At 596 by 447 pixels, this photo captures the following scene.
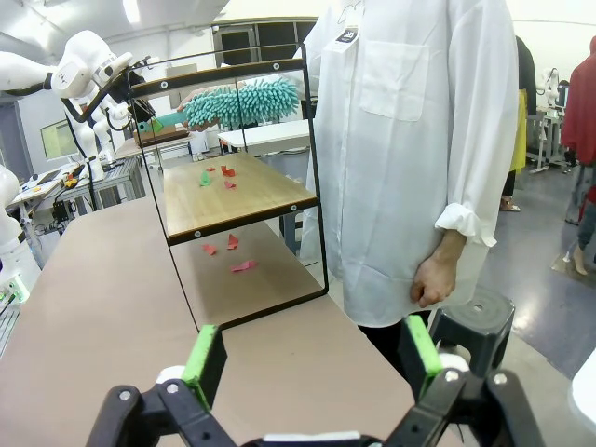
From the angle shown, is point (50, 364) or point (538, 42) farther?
point (538, 42)

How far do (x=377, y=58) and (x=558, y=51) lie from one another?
18.280 ft

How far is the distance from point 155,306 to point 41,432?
0.293 m

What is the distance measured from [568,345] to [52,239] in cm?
332.7

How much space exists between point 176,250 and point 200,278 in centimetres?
15.0

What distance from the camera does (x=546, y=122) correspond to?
2.922 meters

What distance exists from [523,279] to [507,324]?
95.1cm

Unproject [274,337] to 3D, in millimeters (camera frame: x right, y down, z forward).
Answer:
(-33, 145, 444)

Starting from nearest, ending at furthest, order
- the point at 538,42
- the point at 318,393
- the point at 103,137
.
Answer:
the point at 318,393
the point at 103,137
the point at 538,42

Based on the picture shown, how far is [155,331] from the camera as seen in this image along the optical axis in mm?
471

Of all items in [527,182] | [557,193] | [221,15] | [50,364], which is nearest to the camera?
[50,364]

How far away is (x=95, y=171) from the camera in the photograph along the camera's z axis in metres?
2.106

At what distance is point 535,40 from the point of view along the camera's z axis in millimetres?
3788

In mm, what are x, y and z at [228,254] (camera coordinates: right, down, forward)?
(-142, 46, 672)

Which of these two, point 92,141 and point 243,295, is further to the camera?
point 92,141

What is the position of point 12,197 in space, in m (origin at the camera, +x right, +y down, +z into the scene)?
(-0.870, -0.105, 0.750)

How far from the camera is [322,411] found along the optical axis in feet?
1.077

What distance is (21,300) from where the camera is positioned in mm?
770

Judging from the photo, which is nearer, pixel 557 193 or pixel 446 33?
pixel 446 33

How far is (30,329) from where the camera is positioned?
477mm

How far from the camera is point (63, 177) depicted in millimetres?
2158

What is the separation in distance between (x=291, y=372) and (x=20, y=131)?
6.342m

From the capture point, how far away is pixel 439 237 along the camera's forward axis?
0.537 metres
